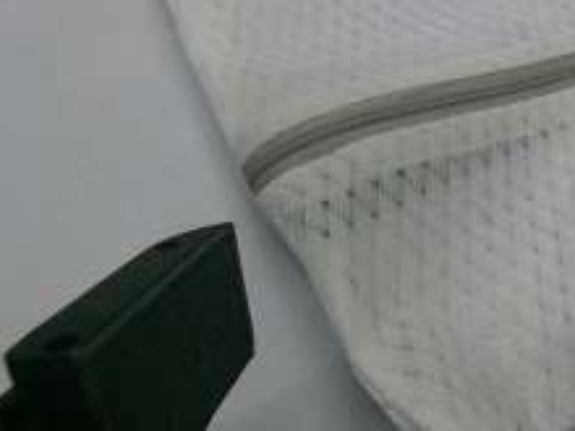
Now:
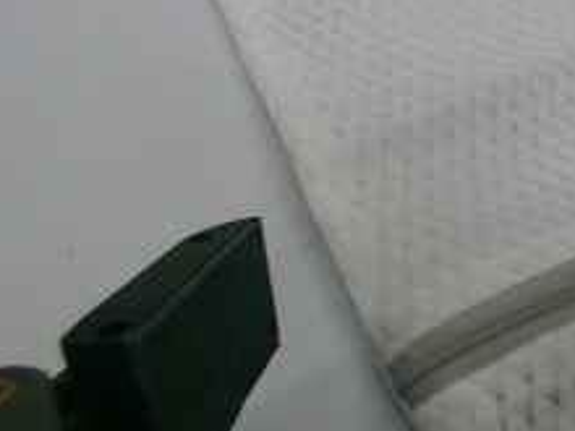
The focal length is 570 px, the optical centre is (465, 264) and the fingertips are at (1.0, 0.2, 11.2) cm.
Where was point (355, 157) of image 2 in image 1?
[232, 22]
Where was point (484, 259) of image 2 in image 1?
[329, 87]
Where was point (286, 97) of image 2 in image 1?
out of view
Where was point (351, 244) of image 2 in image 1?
[220, 80]
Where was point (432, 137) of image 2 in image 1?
[301, 9]
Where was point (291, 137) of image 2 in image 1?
[176, 3]
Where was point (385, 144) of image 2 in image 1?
[259, 14]
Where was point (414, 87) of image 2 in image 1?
out of view
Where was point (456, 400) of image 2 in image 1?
[291, 180]
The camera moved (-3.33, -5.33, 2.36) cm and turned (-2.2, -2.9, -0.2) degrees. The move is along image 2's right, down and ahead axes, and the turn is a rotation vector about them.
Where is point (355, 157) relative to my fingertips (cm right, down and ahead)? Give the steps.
Same point in image 1: (232, 22)
Lens distortion: small
Corrected for the turn = (232, 22) rotated by (2.2, 2.9, 0.2) degrees = (262, 0)
Disparity in y = 0 - 157 = -157 px
Pixels from centre = 0 - 264 = -264 px
Depth = (focal length × move down - pixels from centre × move ahead) / disparity = (570 × (-5.33) - (-264) × 2.36) / (-157) = (-3038.1 - (-623.04)) / (-157) = -2415.06 / (-157) = 15.4 cm
Right of the camera = (x - centre x) × depth / focal length = (355 - 465) × 15.4 / 570 = -3.0 cm
Down from the camera = (y - centre y) × depth / focal length = (157 - 264) × 15.4 / 570 = -2.9 cm
From the fingertips = (right, down, depth) - fingertips = (-3.0, -2.9, 15.4) - (1.0, 0.2, 11.2) = (-4.0, -3.1, 4.2) cm
Between the fingers? no
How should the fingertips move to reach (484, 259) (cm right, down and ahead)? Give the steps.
Same point in image 1: (329, 87)
Lens distortion: small
Corrected for the turn = (329, 87) rotated by (2.2, 2.9, 0.2) degrees = (358, 64)
Disparity in y = 64 - 259 = -195 px
Pixels from centre = 64 - 264 = -200 px
Depth = (focal length × move down - pixels from centre × move ahead) / disparity = (570 × (-5.33) - (-200) × 2.36) / (-195) = (-3038.1 - (-472)) / (-195) = -2566.1 / (-195) = 13.2 cm
Right of the camera = (x - centre x) × depth / focal length = (484 - 465) × 13.2 / 570 = 0.4 cm
Down from the camera = (y - centre y) × depth / focal length = (259 - 264) × 13.2 / 570 = -0.1 cm
From the fingertips = (right, down, depth) - fingertips = (0.4, -0.1, 13.2) - (1.0, 0.2, 11.2) = (-0.6, -0.3, 2.0) cm
Between the fingers? no
